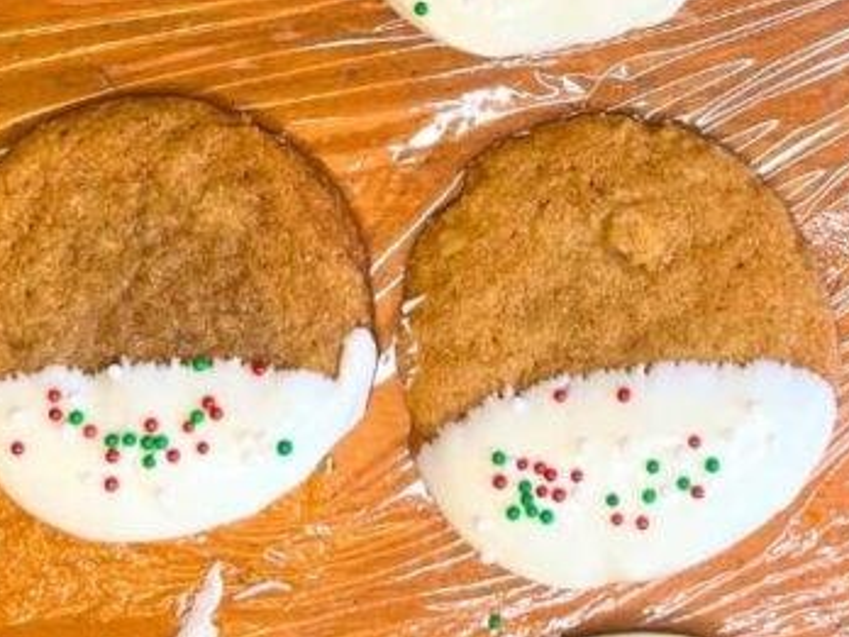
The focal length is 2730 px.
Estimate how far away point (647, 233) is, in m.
0.405
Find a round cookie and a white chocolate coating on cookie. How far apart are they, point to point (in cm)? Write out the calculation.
Round cookie: pixel (616, 355), depth ≈ 40.7 cm
White chocolate coating on cookie: pixel (630, 467), depth ≈ 40.4 cm
Gap in the image plane ≈ 1.7 cm
Depth gap = 40.7 - 40.4 = 0.3 cm
Distance = √(gap in the image plane² + depth gap²) = √(1.7² + 0.3²) = 1.7 cm
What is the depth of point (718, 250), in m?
0.407
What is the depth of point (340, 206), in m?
0.409
